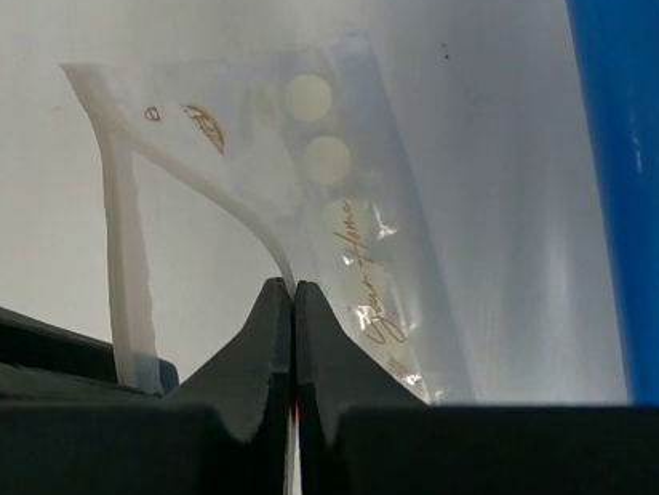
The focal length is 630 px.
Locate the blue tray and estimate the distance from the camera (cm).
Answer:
(607, 112), 10.7 cm

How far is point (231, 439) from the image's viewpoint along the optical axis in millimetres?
42

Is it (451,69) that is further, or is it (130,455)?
(451,69)

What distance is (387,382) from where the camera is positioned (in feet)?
0.289

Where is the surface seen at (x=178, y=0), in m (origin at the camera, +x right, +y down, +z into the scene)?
(-0.066, -0.108, 0.266)

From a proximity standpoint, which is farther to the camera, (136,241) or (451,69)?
(136,241)

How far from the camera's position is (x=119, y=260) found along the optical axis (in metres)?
0.295

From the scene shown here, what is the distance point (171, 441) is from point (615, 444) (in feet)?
0.076

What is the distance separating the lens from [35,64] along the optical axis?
0.296 meters

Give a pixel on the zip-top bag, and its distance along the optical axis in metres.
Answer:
(319, 169), 0.256 metres

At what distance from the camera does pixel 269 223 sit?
10.49 inches

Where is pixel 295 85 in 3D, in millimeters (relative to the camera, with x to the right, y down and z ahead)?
(-14, -66, 254)

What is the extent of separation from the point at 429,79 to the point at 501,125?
0.032 meters

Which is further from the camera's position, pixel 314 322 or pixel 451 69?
pixel 451 69

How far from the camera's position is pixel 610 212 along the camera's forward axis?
0.111 metres

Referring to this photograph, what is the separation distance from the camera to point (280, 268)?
0.268 m

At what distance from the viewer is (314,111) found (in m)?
0.253

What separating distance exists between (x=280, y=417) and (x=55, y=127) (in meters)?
0.264

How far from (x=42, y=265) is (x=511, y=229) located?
226 mm
